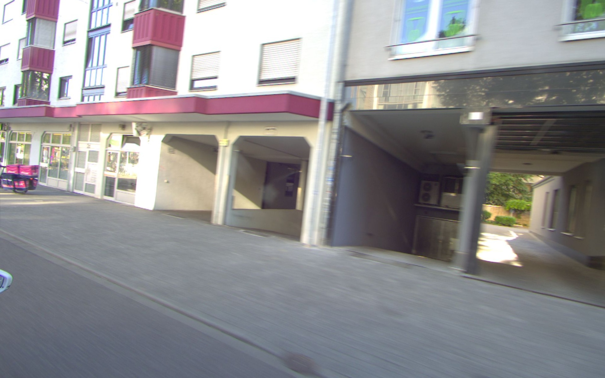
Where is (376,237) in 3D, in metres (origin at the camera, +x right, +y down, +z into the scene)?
(2.81, 1.52, 12.09)

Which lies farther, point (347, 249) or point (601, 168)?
point (601, 168)

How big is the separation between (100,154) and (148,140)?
358 centimetres

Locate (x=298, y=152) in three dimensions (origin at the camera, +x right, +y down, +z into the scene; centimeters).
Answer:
(-21, -177, 1269)

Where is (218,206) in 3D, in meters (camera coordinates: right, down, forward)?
(-2.86, 0.29, 10.39)

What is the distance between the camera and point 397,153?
12.9 metres

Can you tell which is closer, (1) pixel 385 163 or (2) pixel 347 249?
(2) pixel 347 249

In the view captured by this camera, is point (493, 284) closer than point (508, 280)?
Yes

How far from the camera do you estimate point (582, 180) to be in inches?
480

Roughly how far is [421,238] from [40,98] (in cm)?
2274

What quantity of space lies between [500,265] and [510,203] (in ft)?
111

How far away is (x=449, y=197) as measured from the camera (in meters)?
16.9

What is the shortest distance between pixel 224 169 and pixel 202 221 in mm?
1961

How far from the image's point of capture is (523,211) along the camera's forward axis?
38939mm

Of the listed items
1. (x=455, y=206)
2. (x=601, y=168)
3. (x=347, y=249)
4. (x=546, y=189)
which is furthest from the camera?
(x=546, y=189)

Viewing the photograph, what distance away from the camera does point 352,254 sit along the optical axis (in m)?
7.69

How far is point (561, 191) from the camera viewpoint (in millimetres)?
15426

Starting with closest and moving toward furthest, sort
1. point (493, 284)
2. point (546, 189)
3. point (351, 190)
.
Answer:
point (493, 284) → point (351, 190) → point (546, 189)

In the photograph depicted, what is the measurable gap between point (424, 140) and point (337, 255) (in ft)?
21.9

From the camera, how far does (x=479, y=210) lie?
7010mm

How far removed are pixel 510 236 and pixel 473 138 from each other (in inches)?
600

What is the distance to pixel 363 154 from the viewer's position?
9864 millimetres

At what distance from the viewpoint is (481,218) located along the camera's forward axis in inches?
274
